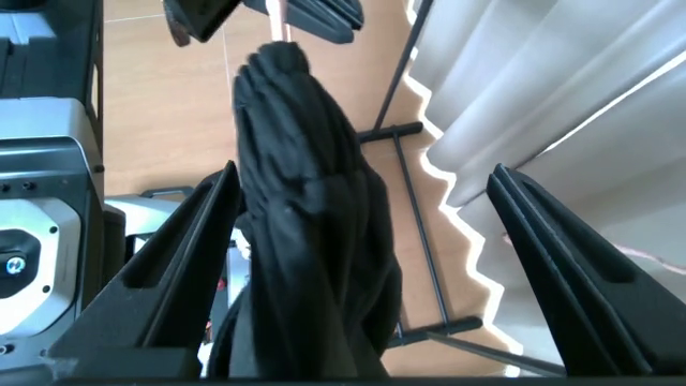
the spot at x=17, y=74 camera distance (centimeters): 39.8
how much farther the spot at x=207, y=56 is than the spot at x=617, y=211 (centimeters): 83.3
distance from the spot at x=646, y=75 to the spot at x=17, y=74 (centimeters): 86.6
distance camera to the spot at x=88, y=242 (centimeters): 38.1
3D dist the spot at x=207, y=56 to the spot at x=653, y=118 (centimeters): 148.4
